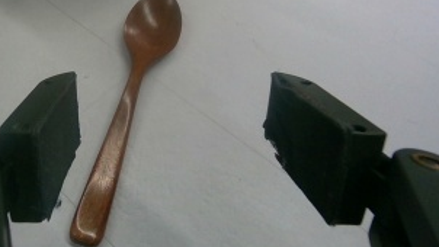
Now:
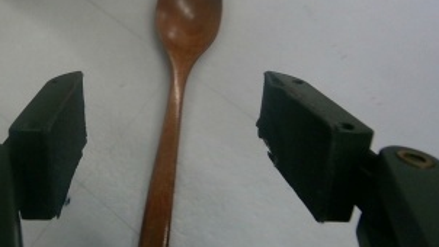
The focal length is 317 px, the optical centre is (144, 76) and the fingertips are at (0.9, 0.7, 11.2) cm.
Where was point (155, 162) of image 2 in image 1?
[104, 141]
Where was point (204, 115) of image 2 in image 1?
[158, 108]
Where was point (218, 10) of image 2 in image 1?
[178, 31]
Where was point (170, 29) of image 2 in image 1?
[135, 40]
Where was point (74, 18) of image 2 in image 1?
[54, 26]
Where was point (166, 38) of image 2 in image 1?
[130, 45]
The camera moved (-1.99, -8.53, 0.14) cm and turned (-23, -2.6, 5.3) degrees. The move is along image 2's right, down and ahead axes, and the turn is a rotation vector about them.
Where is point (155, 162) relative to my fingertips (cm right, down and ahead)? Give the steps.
Match in image 1: (104, 141)
Lens distortion: small
With the camera's turn undone = (104, 141) rotated by (23, 2.6, -5.3) degrees = (119, 15)
Shift in y = 15 - 162 = -147 px
Pixels from centre = 15 - 76 = -61 px
Depth = (focal length × move down - pixels from centre × move ahead) / shift = (317 × (-8.53) - (-61) × 0.14) / (-147) = (-2704.01 - (-8.54)) / (-147) = -2695.47 / (-147) = 18.3 cm
Right of the camera = (x - centre x) × depth / focal length = (155 - 144) × 18.3 / 317 = 0.6 cm
Down from the camera = (y - centre y) × depth / focal length = (162 - 76) × 18.3 / 317 = 5.0 cm
From the fingertips = (right, down, depth) - fingertips = (0.6, 5.0, 18.3) - (0.9, 0.7, 11.2) = (-0.3, 4.3, 7.1) cm
Between the fingers? no
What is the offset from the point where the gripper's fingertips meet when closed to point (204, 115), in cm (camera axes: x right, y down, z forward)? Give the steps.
Match in image 1: (158, 108)
Lens distortion: small
With the camera's turn undone = (158, 108) rotated by (23, 2.6, -5.3) degrees = (170, -25)
Shift in y = -25 - 115 = -140 px
Pixels from centre = -25 - 76 = -101 px
Depth = (focal length × move down - pixels from centre × move ahead) / shift = (317 × (-8.53) - (-101) × 0.14) / (-140) = (-2704.01 - (-14.14)) / (-140) = -2689.87 / (-140) = 19.2 cm
Right of the camera = (x - centre x) × depth / focal length = (204 - 144) × 19.2 / 317 = 3.6 cm
Down from the camera = (y - centre y) × depth / focal length = (115 - 76) × 19.2 / 317 = 2.4 cm
From the fingertips = (right, down, depth) - fingertips = (3.6, 2.4, 19.2) - (0.9, 0.7, 11.2) = (2.7, 1.7, 8.0) cm
Between the fingers? no
